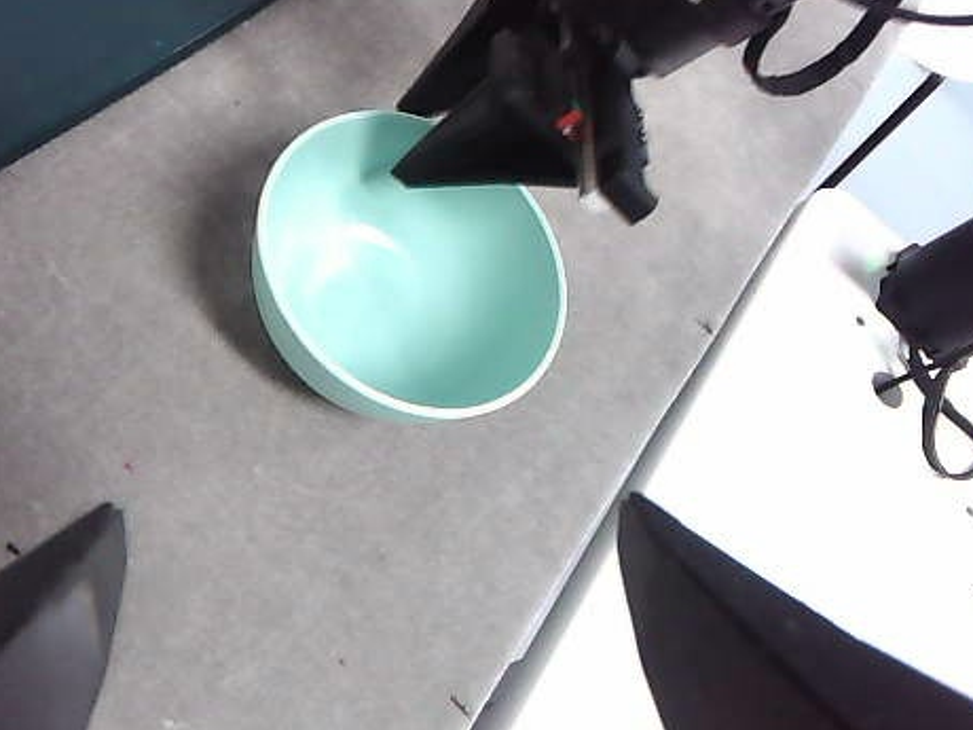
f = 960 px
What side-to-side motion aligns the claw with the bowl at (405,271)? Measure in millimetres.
11 millimetres to the right or so.
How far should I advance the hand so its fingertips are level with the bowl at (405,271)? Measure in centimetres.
Roughly 27 centimetres.
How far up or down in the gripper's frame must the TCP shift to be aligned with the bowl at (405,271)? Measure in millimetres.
The gripper should go 59 millimetres down.
